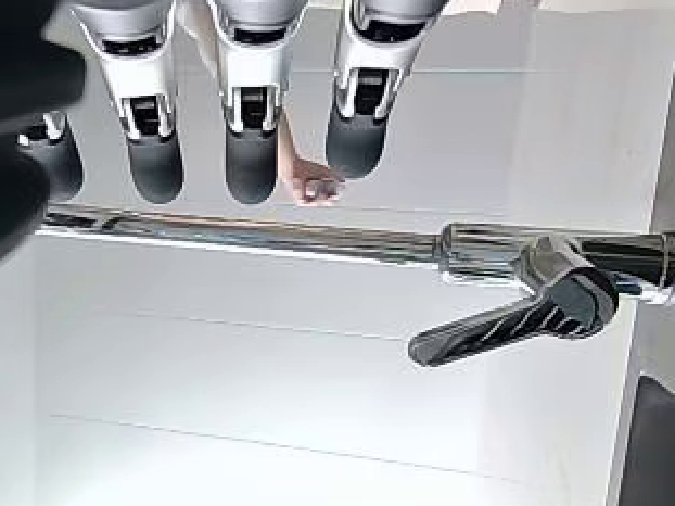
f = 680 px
Would you say the spot at pixel (129, 55) is behind the spot at pixel (435, 346), depth-wise, from the camera's view? -> no
I'd like the distance from the camera to the spot at pixel (647, 261). -> 423 mm
Find the depth of the spot at pixel (567, 329). -> 385 mm
Depth of the spot at pixel (519, 333) from the viewer? -> 383 mm
Depth of the spot at pixel (506, 261) from the viewer? -> 423 mm
what depth is the spot at pixel (242, 120) at -> 179 mm
